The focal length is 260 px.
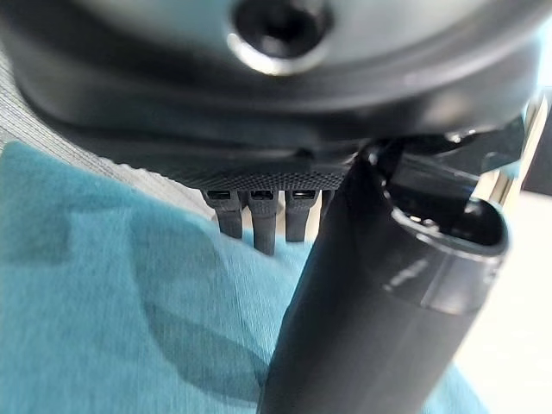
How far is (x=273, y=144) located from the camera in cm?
6.2

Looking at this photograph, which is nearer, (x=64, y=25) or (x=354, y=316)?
(x=64, y=25)

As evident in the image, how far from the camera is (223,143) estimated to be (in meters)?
0.061

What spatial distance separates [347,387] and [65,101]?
92 millimetres

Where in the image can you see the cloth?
(129,302)

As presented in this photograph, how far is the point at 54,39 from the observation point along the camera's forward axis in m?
0.043

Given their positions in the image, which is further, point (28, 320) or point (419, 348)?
point (28, 320)

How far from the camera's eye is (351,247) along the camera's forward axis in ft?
0.206

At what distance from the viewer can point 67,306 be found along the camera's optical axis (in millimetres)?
93

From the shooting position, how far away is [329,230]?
0.234ft

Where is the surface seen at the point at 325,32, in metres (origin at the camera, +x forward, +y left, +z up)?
(0.044, -0.006, 0.031)

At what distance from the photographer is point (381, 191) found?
6.1cm

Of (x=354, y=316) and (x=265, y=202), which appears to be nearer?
(x=354, y=316)

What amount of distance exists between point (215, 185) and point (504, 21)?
3.19 inches

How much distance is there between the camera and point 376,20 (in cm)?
4.2

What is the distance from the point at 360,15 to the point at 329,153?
3.0 cm

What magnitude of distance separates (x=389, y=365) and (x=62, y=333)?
0.104 m

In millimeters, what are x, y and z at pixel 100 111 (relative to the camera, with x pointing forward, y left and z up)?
(53, 38, 22)
